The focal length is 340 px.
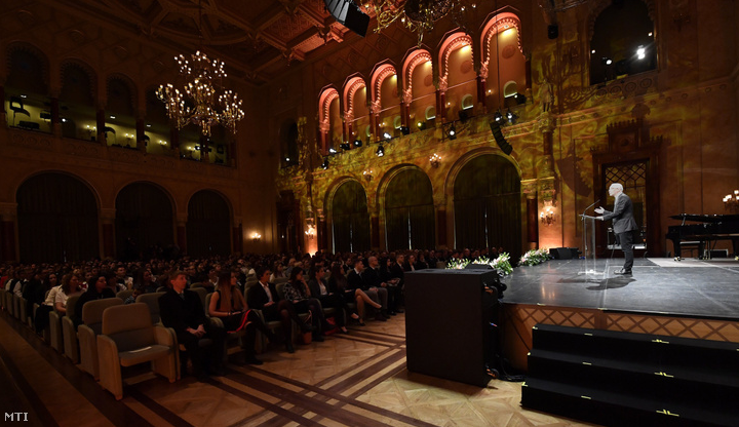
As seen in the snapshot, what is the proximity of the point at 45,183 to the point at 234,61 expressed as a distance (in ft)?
33.5

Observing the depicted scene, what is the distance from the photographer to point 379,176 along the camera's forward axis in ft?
51.8

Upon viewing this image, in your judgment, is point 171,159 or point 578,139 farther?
point 171,159

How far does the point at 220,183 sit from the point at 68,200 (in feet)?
20.6

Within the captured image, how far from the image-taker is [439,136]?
14.0 metres

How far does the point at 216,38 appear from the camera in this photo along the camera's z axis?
55.4ft

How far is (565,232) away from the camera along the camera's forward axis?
36.8 ft

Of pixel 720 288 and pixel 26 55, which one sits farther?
pixel 26 55

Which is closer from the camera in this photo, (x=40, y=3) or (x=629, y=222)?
(x=629, y=222)

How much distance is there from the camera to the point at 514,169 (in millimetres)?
12548

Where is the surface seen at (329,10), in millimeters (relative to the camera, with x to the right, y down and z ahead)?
(-649, -3341, 5666)

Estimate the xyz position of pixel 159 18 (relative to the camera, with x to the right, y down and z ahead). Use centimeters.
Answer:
(-911, -845, 1495)

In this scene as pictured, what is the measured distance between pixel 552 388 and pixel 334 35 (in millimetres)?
16667

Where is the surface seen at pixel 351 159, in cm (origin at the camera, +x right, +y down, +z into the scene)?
(-87, -263, 1677)

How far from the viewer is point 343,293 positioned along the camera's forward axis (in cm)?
585

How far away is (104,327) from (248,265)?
6511mm

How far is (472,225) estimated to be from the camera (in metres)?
13.6

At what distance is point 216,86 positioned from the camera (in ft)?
61.7

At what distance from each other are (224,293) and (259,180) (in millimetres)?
16842

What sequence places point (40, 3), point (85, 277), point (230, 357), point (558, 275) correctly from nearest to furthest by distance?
1. point (230, 357)
2. point (558, 275)
3. point (85, 277)
4. point (40, 3)

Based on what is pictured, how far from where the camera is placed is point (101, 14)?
47.3ft

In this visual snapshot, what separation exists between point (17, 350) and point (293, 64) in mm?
17274

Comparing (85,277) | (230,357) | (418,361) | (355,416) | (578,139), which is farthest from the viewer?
(578,139)
